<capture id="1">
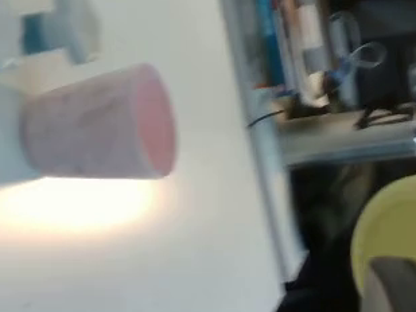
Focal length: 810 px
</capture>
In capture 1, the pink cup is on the left.
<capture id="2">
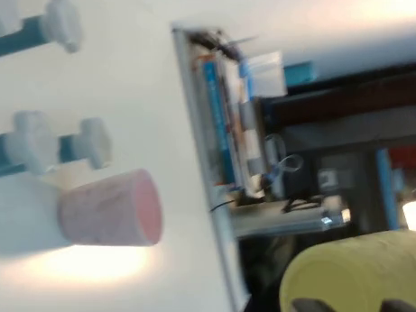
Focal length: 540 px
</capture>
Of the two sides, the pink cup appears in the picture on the left.
